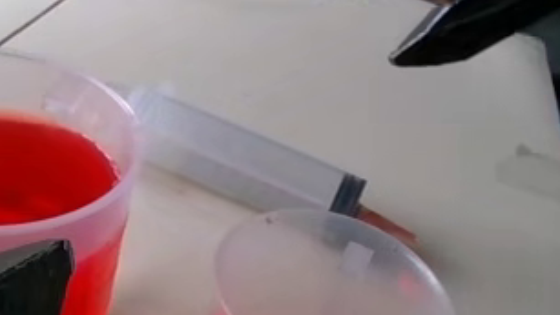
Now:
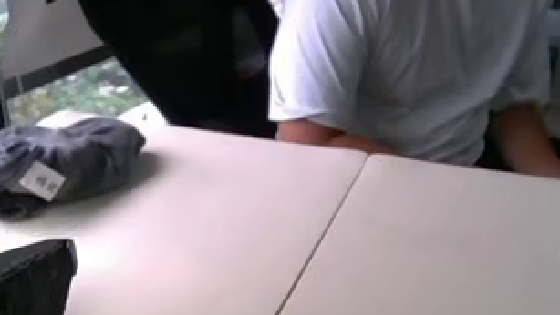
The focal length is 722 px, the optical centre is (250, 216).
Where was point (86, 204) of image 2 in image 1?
out of view
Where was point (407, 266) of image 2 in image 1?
[182, 14]
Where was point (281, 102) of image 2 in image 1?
out of view
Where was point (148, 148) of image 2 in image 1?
out of view
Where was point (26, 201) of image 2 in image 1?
out of view
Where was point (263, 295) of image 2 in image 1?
[18, 7]
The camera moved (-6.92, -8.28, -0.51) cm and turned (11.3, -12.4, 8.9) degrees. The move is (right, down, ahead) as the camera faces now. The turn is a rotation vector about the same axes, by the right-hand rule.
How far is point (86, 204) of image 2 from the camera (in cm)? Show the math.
Match in image 1: out of view, so can't triangulate
Depth ≈ 65.1 cm
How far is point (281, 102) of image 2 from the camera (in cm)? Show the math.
Match in image 1: out of view, so can't triangulate
Depth ≈ 100.9 cm
